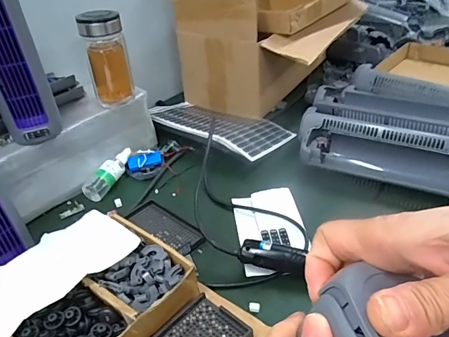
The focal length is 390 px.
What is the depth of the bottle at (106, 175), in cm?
75.3
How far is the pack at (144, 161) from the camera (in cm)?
80.3
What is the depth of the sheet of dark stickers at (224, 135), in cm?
87.1
